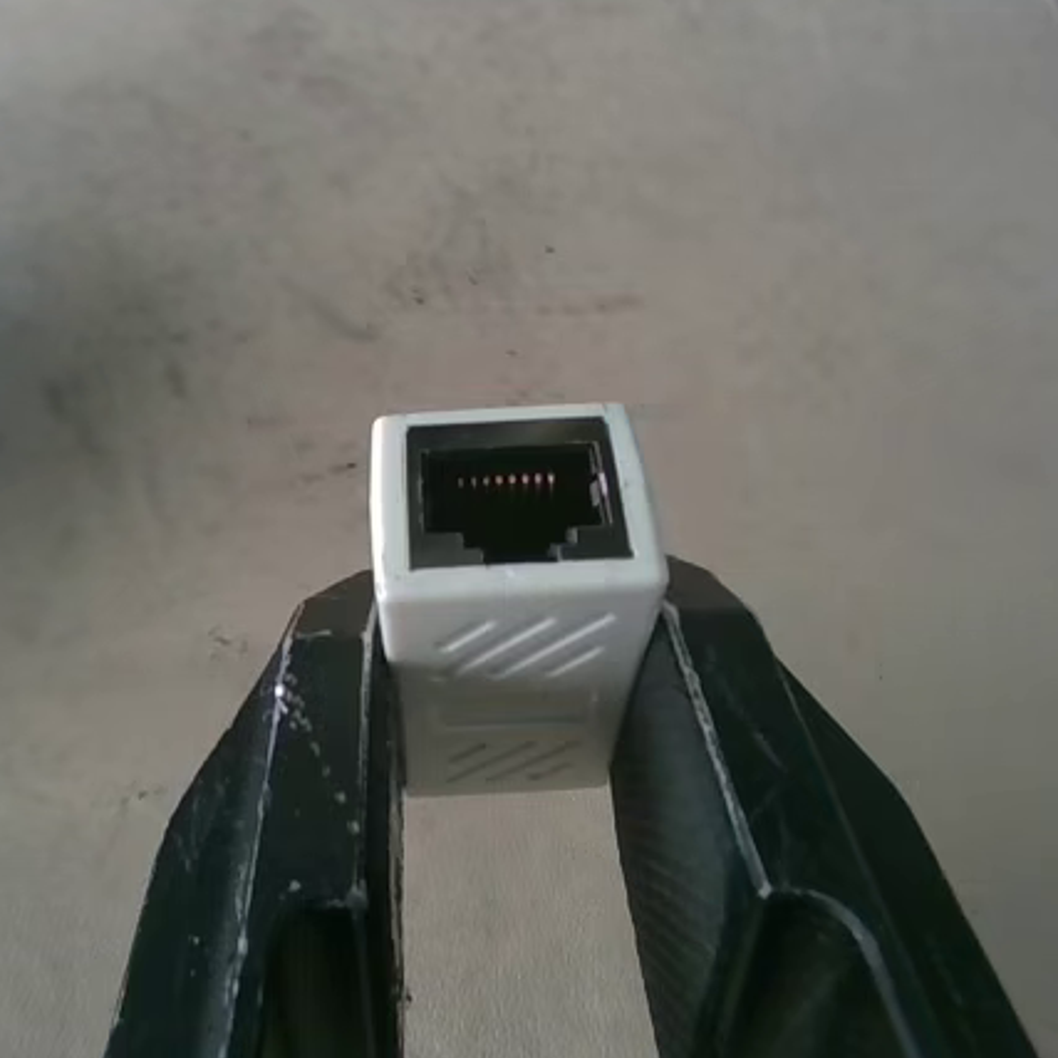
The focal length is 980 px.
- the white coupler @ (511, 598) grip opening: 2.2 centimetres
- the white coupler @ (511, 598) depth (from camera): 7.5 centimetres
